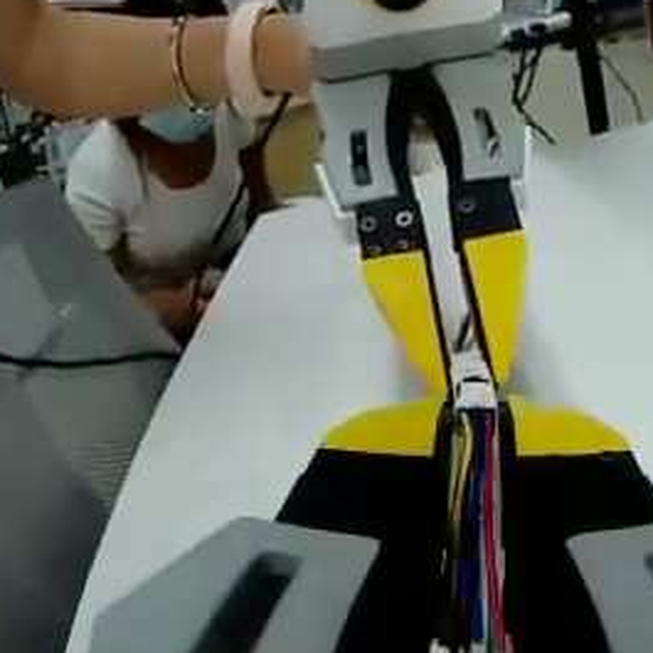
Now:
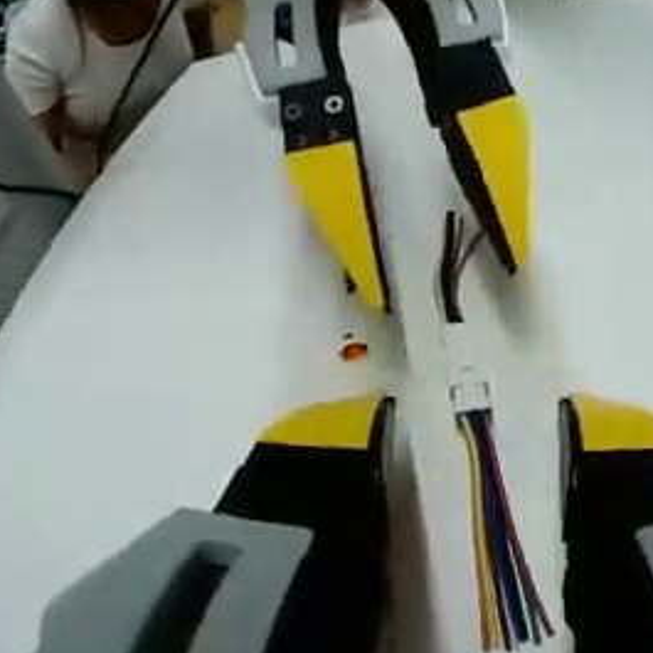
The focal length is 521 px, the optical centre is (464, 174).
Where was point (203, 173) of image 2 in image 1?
[301, 336]
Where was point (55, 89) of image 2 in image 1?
[117, 227]
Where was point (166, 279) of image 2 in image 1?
[289, 439]
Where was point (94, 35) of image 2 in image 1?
[155, 178]
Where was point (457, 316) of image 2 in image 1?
hidden
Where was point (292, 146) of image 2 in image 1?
moved
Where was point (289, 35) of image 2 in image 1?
moved
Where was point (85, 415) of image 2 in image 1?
hidden
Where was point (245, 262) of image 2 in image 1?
hidden
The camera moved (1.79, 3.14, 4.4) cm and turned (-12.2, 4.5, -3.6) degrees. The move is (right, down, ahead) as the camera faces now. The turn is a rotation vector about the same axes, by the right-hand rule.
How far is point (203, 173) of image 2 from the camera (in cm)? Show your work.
In image 1: (301, 336)
Lens distortion: too large to triangulate
Depth by eye ≈ 28.8 cm
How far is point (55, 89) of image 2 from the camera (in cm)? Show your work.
In image 1: (117, 227)
Lens distortion: too large to triangulate
Depth by eye ≈ 57.8 cm
